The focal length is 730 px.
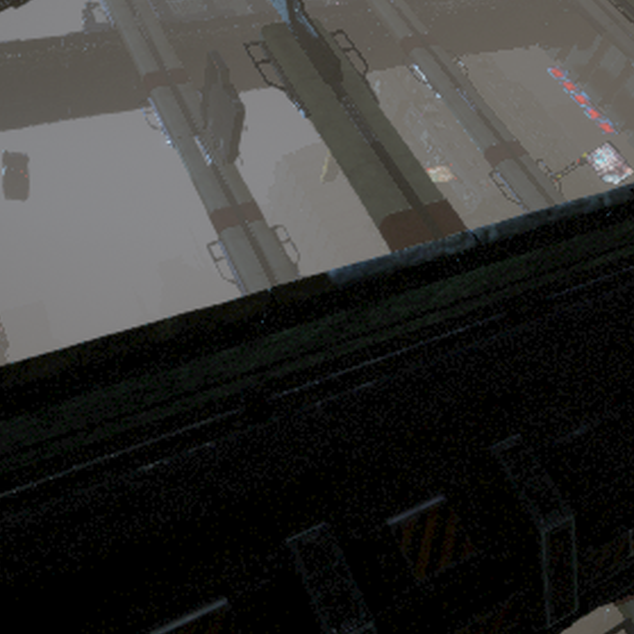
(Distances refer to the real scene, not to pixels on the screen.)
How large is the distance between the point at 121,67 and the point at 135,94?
2321mm

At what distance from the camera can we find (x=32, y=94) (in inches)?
1473

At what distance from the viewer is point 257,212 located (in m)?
31.6

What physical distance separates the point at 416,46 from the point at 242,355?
40412 mm

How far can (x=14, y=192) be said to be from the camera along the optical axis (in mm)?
50956

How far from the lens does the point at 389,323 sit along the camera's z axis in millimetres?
4636

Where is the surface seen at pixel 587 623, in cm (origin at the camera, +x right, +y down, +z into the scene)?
(2221, 2473, 6344)

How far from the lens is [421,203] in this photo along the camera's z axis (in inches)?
762

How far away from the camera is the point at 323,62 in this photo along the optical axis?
20.9 metres

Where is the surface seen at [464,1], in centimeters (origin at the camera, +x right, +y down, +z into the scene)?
(995, -2152, 4724)

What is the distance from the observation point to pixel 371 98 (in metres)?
21.4

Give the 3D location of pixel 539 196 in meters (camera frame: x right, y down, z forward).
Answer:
(11.17, -6.27, 36.34)

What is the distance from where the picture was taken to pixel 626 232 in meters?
5.29

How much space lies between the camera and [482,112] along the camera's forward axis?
3883 cm
